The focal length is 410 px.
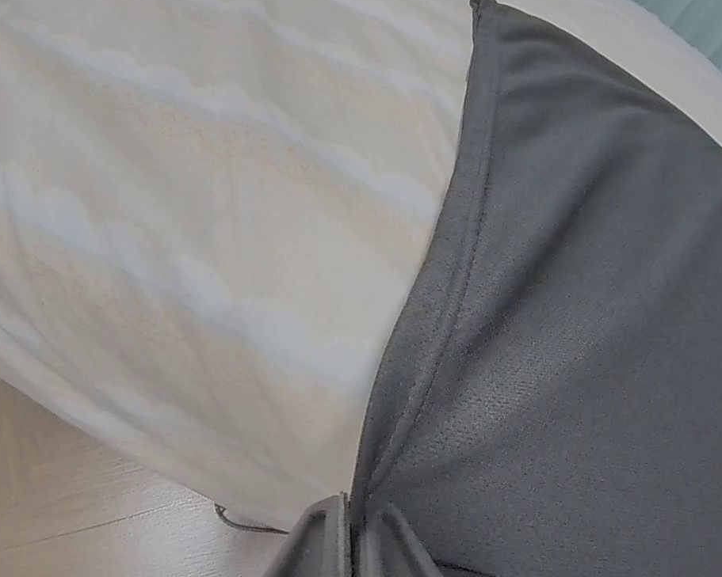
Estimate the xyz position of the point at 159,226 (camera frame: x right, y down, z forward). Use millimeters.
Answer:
(-66, -20, 125)

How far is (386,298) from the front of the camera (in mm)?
137

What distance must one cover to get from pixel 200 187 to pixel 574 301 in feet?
0.480

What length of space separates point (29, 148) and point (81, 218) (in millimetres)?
39

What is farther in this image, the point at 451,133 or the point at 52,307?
the point at 451,133

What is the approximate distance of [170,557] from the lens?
0.398m

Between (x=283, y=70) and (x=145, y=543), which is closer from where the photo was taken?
(x=283, y=70)

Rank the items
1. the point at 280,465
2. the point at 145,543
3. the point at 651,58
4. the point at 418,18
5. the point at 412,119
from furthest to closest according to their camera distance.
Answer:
the point at 651,58 > the point at 145,543 > the point at 418,18 > the point at 412,119 > the point at 280,465

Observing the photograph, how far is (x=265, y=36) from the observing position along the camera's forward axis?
0.190 metres

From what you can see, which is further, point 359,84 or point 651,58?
point 651,58

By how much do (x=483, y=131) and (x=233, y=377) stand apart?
0.498 ft

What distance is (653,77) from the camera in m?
0.415

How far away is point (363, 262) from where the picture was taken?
0.140 m

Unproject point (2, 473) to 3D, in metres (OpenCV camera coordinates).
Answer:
(-0.435, 0.223, 0.370)

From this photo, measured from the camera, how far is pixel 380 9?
0.246 m

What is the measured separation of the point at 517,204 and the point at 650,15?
1170 millimetres

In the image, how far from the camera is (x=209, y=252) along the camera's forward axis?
0.127m

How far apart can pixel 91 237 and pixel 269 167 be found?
0.221 feet

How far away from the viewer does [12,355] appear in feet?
0.590

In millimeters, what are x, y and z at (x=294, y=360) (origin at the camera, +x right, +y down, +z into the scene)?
(-21, 22, 126)

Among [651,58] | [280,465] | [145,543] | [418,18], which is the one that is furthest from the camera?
[651,58]

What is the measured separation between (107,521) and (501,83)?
0.572 m

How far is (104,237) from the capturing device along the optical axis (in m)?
0.123
